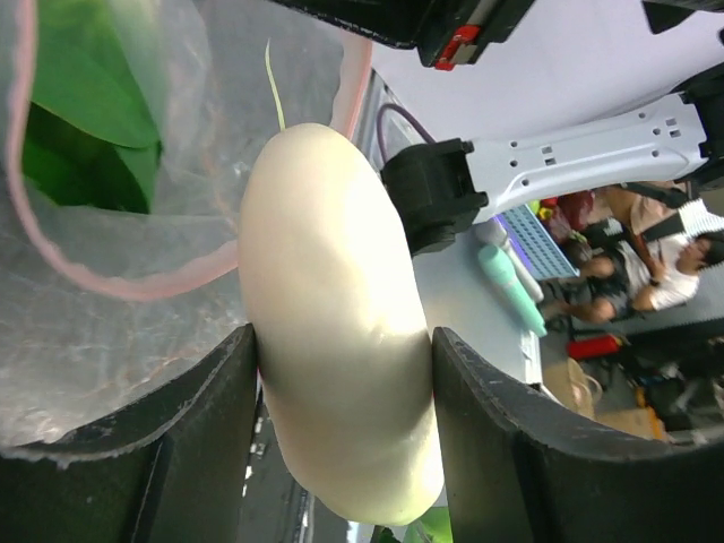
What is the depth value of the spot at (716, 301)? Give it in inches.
About 138.2 in from the camera.
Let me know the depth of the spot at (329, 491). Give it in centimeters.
14.4 cm from the camera.
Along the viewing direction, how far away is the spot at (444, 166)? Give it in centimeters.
Somewhere near 40.5 cm.
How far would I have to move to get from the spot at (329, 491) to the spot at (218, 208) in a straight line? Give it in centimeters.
Best guess: 28.8 cm.
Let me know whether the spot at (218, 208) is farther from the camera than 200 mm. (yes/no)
Yes.
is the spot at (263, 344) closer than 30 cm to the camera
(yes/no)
Yes.
